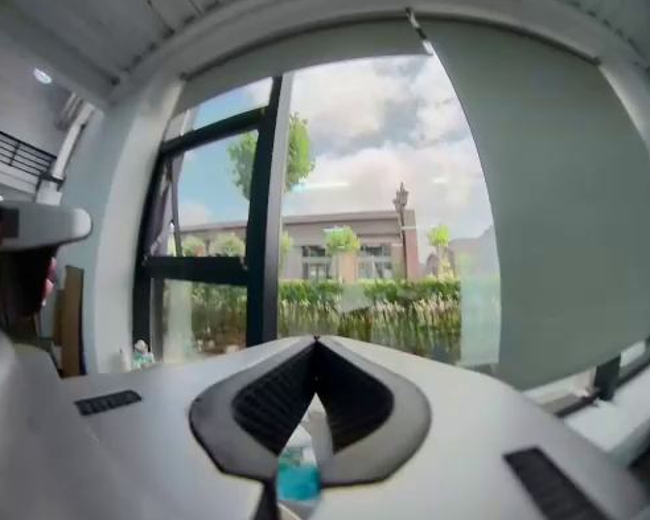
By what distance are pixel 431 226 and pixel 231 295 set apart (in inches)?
36.50

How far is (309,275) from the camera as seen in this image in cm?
80.4

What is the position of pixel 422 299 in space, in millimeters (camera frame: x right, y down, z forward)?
(355, 149, 692)

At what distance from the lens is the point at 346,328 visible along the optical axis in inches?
30.21

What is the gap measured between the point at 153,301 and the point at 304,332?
3.350 feet

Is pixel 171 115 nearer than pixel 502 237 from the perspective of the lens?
No

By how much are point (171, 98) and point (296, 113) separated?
113.1 cm

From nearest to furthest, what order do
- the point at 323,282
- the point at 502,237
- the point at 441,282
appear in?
1. the point at 502,237
2. the point at 441,282
3. the point at 323,282

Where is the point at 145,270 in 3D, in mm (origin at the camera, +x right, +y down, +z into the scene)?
(-1090, 87, 966)

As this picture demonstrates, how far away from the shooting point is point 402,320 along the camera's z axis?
716mm

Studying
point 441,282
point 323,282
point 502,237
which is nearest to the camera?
point 502,237

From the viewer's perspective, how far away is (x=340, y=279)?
0.773 m

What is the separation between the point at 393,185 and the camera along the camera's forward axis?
707 millimetres

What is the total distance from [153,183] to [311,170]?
43.07 inches

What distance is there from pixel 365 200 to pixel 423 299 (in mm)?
430

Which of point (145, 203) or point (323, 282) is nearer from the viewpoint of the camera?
point (323, 282)

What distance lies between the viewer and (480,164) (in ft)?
1.922

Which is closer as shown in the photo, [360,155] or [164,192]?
[360,155]

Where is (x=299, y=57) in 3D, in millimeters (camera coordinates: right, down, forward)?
(-129, -1082, 759)

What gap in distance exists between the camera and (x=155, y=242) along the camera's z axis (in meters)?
1.028

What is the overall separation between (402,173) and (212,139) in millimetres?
1090

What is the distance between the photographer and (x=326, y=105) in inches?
30.69

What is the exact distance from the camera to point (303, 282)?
80.9 cm
